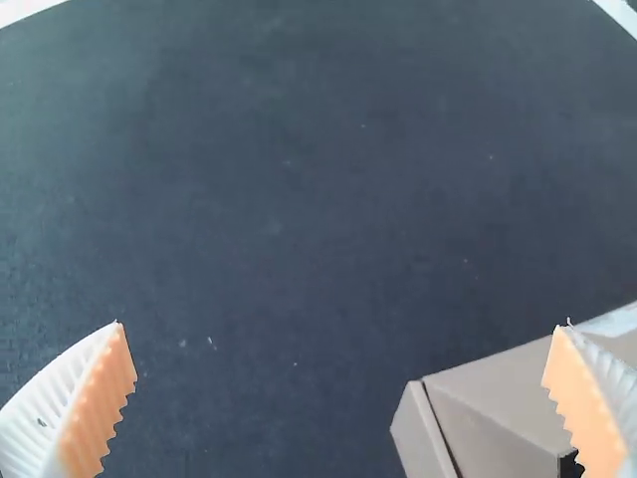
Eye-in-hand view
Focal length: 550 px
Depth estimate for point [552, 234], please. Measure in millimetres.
Close to 443 mm.
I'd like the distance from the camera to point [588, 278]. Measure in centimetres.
Looks like 41.8 cm.
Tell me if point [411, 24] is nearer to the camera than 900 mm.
yes
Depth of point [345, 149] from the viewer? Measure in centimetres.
Close to 48.5 cm.
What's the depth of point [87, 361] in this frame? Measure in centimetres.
10.7 cm.
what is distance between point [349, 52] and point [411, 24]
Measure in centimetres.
Just about 10.8 cm.
